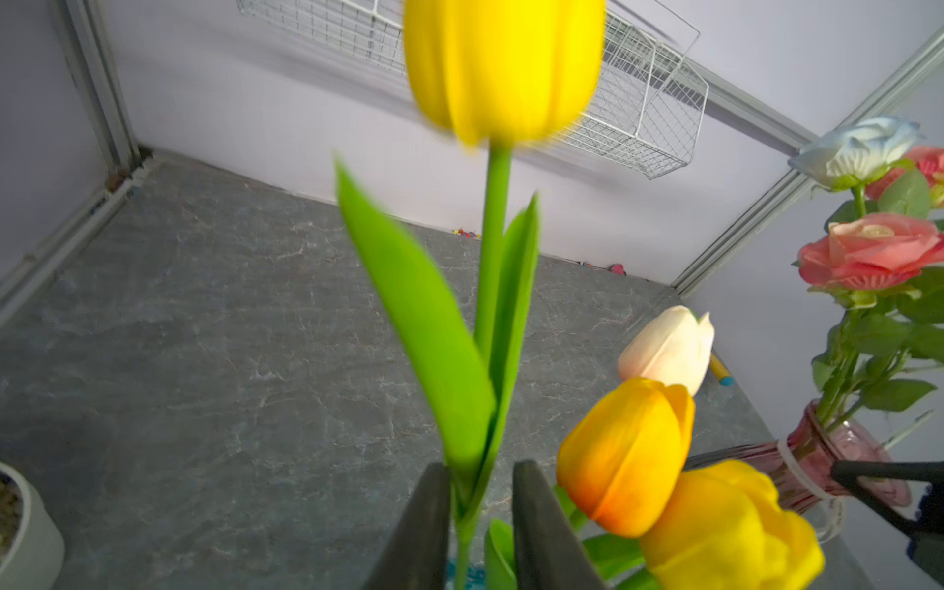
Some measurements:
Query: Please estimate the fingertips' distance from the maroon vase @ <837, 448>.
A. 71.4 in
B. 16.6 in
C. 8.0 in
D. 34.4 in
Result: B
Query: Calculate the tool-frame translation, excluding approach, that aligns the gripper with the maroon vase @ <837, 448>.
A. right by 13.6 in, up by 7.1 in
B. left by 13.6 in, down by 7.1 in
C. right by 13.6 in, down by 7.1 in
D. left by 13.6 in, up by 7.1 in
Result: C
